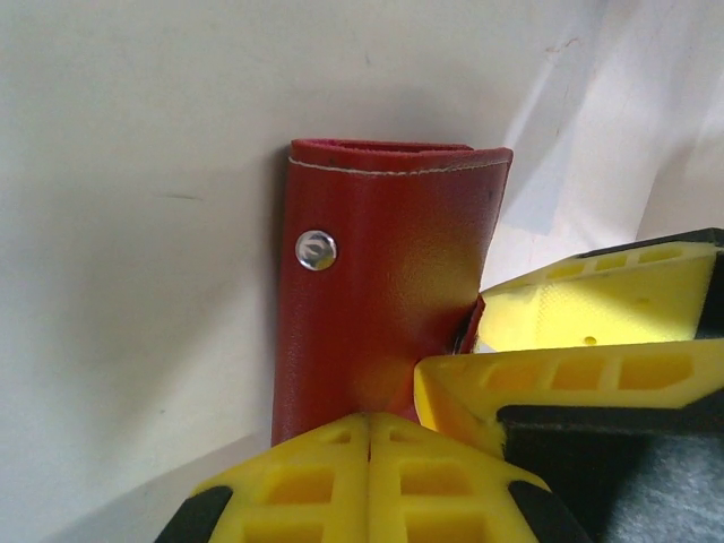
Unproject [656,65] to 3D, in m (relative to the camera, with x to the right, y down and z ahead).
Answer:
(0.212, -0.148, 0.317)

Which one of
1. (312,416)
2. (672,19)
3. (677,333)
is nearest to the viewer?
(312,416)

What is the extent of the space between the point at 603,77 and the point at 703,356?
194 mm

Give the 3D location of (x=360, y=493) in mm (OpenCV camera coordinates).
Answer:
(0, 31, 62)

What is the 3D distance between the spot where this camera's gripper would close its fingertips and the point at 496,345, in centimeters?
6.1

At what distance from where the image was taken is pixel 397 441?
78 mm

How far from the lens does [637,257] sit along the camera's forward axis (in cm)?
12.0

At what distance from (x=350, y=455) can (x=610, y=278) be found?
3.32 inches

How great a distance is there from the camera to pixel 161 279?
63 mm

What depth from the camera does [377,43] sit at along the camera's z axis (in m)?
0.084

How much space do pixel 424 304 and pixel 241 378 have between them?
41 mm

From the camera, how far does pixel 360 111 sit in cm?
8.6

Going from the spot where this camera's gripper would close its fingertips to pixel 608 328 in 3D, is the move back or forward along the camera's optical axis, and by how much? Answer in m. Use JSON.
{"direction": "forward", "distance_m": 0.026}

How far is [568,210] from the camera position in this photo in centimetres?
23.7

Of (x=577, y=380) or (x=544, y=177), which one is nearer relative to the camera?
(x=577, y=380)

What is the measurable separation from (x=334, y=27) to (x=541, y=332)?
9.8 centimetres

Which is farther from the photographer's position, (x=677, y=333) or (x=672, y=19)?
(x=672, y=19)

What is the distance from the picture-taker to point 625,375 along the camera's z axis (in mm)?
73

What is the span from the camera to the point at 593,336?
0.401ft

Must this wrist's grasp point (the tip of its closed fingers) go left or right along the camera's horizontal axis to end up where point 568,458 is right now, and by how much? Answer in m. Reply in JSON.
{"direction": "right", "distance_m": 0.029}

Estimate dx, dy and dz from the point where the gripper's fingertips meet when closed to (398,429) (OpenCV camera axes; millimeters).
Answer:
(5, -6, -11)

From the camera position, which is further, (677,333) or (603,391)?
(677,333)

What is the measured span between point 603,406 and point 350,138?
6.3 cm

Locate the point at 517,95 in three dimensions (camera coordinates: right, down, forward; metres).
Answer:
(0.050, -0.056, 0.142)

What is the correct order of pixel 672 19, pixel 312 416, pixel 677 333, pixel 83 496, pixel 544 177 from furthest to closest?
1. pixel 672 19
2. pixel 544 177
3. pixel 677 333
4. pixel 312 416
5. pixel 83 496

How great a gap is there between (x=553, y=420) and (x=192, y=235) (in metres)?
0.061

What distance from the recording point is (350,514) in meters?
0.057
